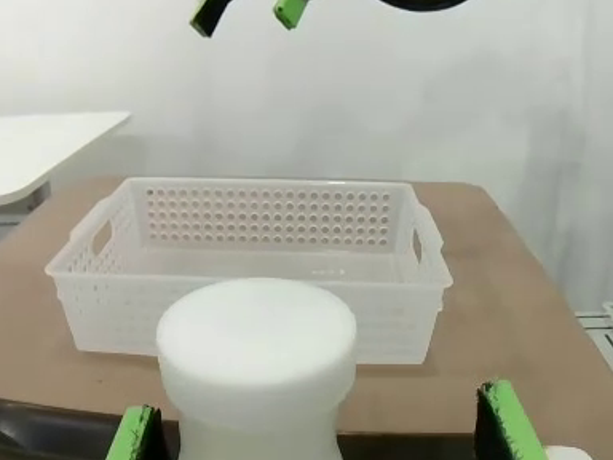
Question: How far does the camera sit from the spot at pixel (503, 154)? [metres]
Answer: About 1.34 m.

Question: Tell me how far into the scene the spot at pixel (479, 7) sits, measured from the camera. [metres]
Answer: About 1.23 m.

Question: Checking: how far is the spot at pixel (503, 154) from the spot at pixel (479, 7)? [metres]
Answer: About 0.36 m.

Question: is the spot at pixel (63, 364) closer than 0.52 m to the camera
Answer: Yes.

